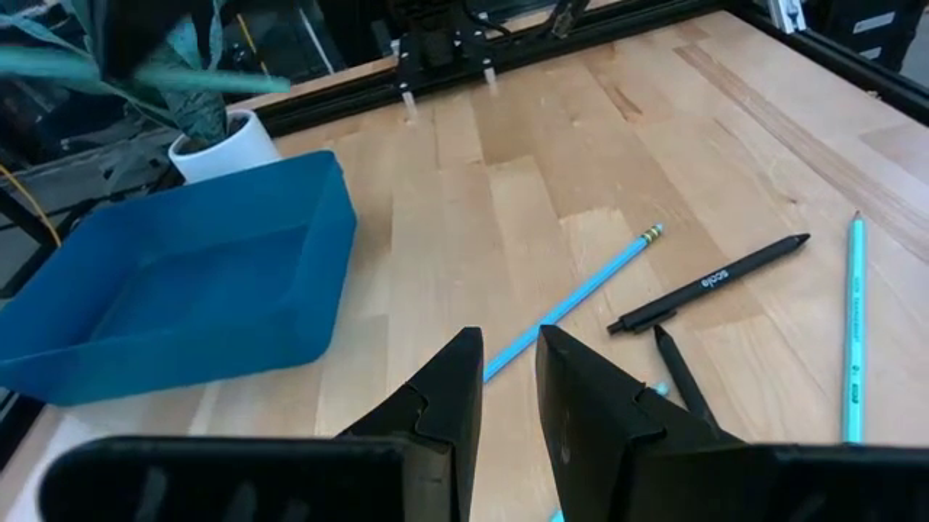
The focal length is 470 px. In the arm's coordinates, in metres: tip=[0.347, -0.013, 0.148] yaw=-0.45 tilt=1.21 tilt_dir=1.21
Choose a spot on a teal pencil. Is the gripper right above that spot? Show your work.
Teal pencil: at (852, 432)
Going straight down, the gripper lands: below the picture
Error right in the picture ≈ 0.135 m
Error up in the picture ≈ 0.041 m
Picture right, in the arm's axes = (cos(yaw), sin(yaw)) = (cos(-0.45), sin(-0.45)) = (0.900, -0.435)
Picture up, in the arm's axes = (-sin(yaw), cos(yaw)) = (0.435, 0.900)
Move = error right × picture right + error up × picture up = 0.135 × (0.900, -0.435) + 0.041 × (0.435, 0.900) = (0.139, -0.022) m
Goal = tip + move = (0.347, -0.013) + (0.139, -0.022) = (0.486, -0.035) m
Distance to move = √(0.139² + (-0.022)²) = 0.141 m
Lined up (within 0.02 m)? 0.141 ≥ 0.02, so no
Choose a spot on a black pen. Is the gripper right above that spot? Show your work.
Black pen: at (659, 311)
Going straight down, the gripper lands: below the picture
Error right in the picture ≈ 0.072 m
Error up in the picture ≈ 0.125 m
Picture right, in the arm's axes = (cos(yaw), sin(yaw)) = (cos(-0.45), sin(-0.45)) = (0.900, -0.435)
Picture up, in the arm's axes = (-sin(yaw), cos(yaw)) = (0.435, 0.900)
Move = error right × picture right + error up × picture up = 0.072 × (0.900, -0.435) + 0.125 × (0.435, 0.900) = (0.119, 0.081) m
Goal = tip + move = (0.347, -0.013) + (0.119, 0.081) = (0.466, 0.068) m
Distance to move = √(0.119² + 0.081²) = 0.144 m
Lined up (within 0.02 m)? 0.144 ≥ 0.02, so no
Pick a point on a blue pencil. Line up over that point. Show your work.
Blue pencil: at (511, 353)
Going straight down, the gripper lands: below the picture
Error right in the picture ≈ -0.021 m
Error up in the picture ≈ 0.114 m
Picture right, in the arm's axes = (cos(yaw), sin(yaw)) = (cos(-0.45), sin(-0.45)) = (0.900, -0.435)
Picture up, in the arm's axes = (-sin(yaw), cos(yaw)) = (0.435, 0.900)
Move = error right × picture right + error up × picture up = -0.021 × (0.900, -0.435) + 0.114 × (0.435, 0.900) = (0.031, 0.112) m
Goal = tip + move = (0.347, -0.013) + (0.031, 0.112) = (0.378, 0.099) m
Distance to move = √(0.031² + 0.112²) = 0.116 m
Already lined up (within 0.02 m)? 0.116 ≥ 0.02, so no
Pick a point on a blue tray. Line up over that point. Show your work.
Blue tray: at (182, 296)
Going straight down, the gripper lands: below the picture
Error right in the picture ≈ -0.316 m
Error up in the picture ≈ 0.231 m
Picture right, in the arm's axes = (cos(yaw), sin(yaw)) = (cos(-0.45), sin(-0.45)) = (0.900, -0.435)
Picture up, in the arm's axes = (-sin(yaw), cos(yaw)) = (0.435, 0.900)
Move = error right × picture right + error up × picture up = -0.316 × (0.900, -0.435) + 0.231 × (0.435, 0.900) = (-0.184, 0.345) m
Goal = tip + move = (0.347, -0.013) + (-0.184, 0.345) = (0.163, 0.332) m
Distance to move = √((-0.184)² + 0.345²) = 0.391 m
Already lined up (within 0.02 m)? 0.391 ≥ 0.02, so no
